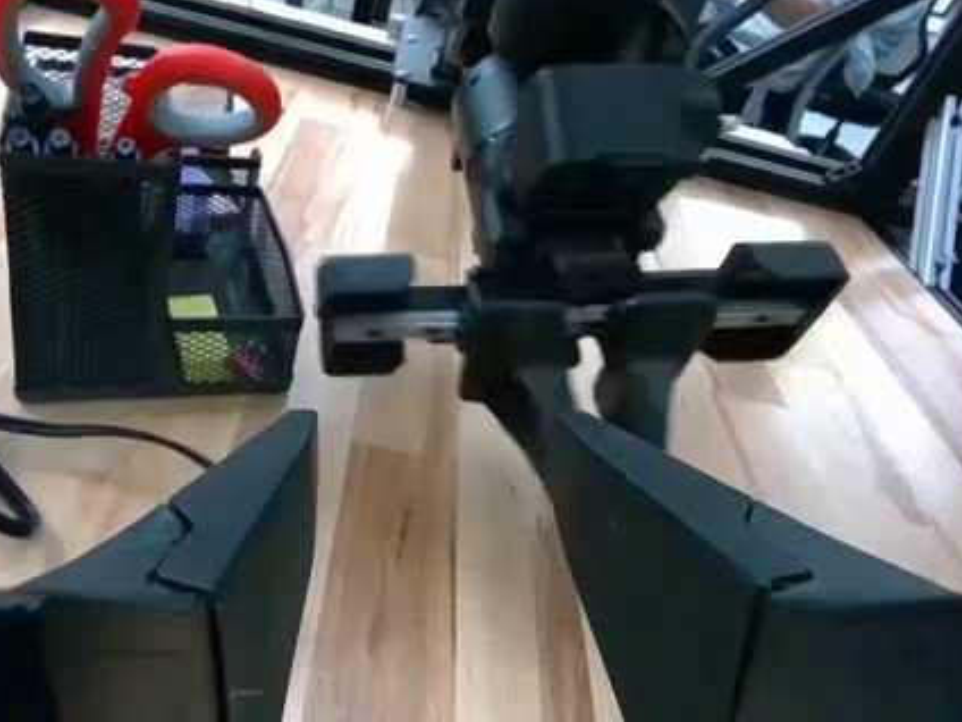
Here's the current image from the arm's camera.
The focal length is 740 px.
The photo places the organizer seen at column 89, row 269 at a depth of 242 millimetres.
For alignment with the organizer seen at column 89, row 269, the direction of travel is left.
